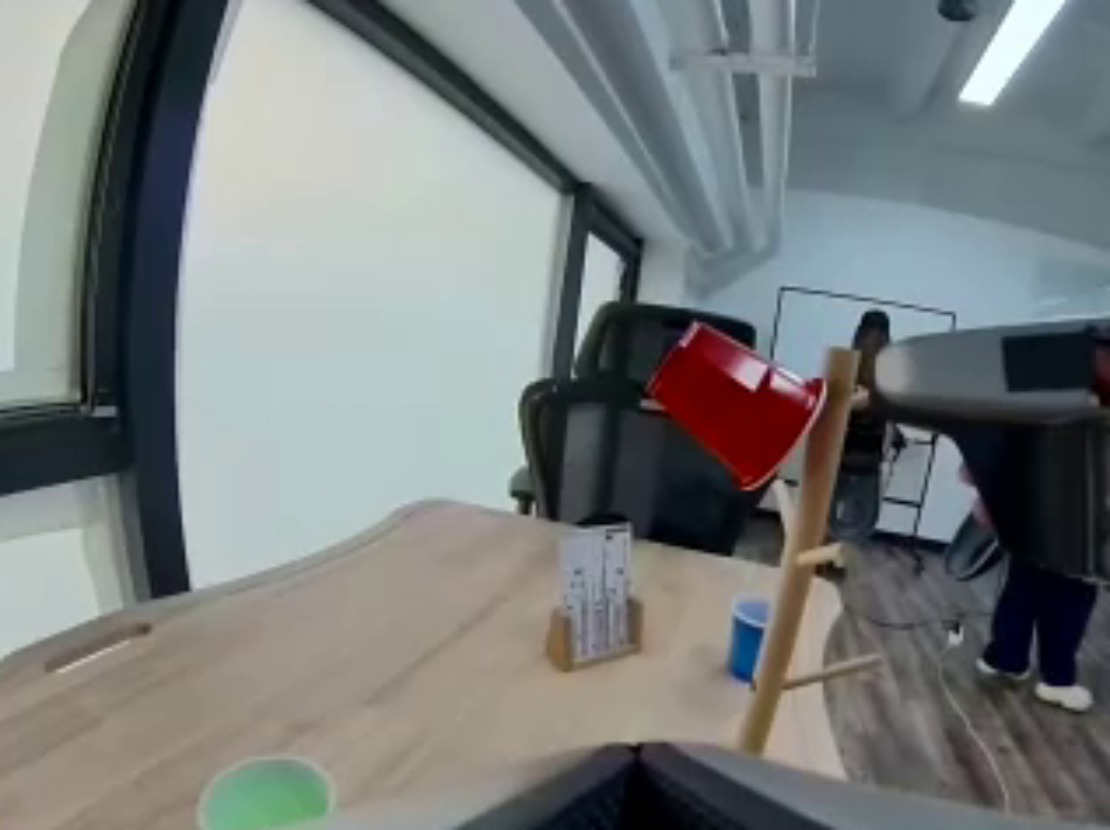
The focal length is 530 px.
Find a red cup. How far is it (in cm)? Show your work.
Location: (751, 407)
Endpoints: (668, 351), (792, 444)
Span in the image = √((792 − 668)² + (444 − 351)²) = 155 px
Real span ≈ 7.9 cm
Distance from the camera = focal length × real span ÷ span in the image = 530 × 7.9 ÷ 155 = 27.0 cm
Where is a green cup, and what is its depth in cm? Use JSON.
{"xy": [260, 796], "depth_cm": 24.3}
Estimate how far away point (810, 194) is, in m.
3.262
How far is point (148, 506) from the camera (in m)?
0.651
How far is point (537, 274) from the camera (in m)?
1.958
